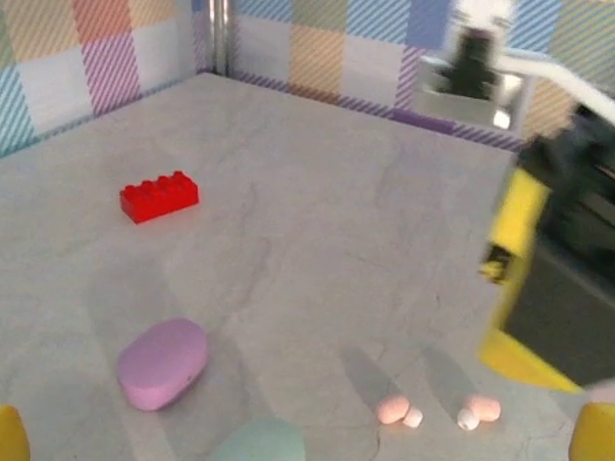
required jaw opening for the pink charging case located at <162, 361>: 5.8 cm
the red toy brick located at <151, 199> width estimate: 3.0 cm
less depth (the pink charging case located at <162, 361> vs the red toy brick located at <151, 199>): the pink charging case
